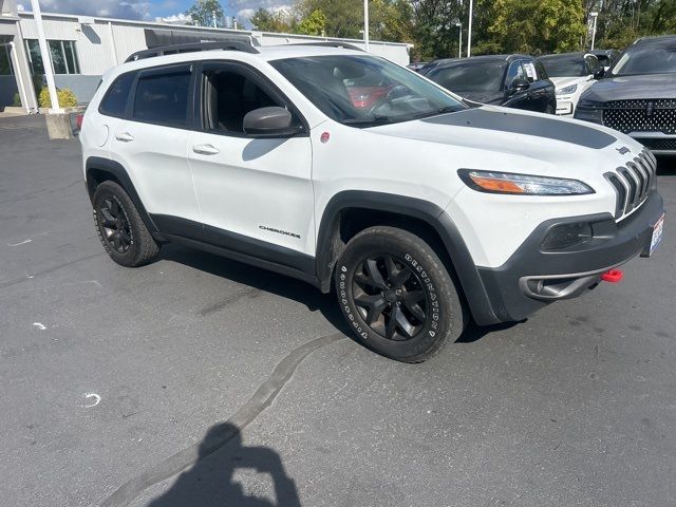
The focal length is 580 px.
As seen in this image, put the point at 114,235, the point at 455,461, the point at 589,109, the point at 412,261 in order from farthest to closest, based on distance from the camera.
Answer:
the point at 589,109 → the point at 114,235 → the point at 412,261 → the point at 455,461

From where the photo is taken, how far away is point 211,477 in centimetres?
255

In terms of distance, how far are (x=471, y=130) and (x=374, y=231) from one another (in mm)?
821

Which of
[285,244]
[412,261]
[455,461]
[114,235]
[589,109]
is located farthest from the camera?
[589,109]

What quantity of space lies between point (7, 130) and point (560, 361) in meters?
19.6

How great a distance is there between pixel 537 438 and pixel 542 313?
1.35 m

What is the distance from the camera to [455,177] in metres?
2.83

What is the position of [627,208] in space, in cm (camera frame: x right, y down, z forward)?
(155, -24, 309)

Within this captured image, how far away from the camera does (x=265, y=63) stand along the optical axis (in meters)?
3.69

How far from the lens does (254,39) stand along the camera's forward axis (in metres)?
5.20

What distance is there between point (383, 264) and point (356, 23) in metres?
70.4

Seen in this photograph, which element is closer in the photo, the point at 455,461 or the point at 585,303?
the point at 455,461

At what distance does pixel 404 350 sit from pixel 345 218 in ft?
2.77

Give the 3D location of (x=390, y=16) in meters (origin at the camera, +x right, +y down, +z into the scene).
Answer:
(4.47, -20.28, 49.31)

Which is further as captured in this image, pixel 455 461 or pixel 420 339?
pixel 420 339

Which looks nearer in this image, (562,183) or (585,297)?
(562,183)

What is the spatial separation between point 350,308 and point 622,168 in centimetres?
170

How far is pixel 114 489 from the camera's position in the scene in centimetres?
251

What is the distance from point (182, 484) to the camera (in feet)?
8.27

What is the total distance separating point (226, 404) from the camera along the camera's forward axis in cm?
308

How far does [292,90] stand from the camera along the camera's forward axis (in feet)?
11.5

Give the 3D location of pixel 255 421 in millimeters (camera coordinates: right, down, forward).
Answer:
(-420, 854, 2922)

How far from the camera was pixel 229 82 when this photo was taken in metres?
3.98
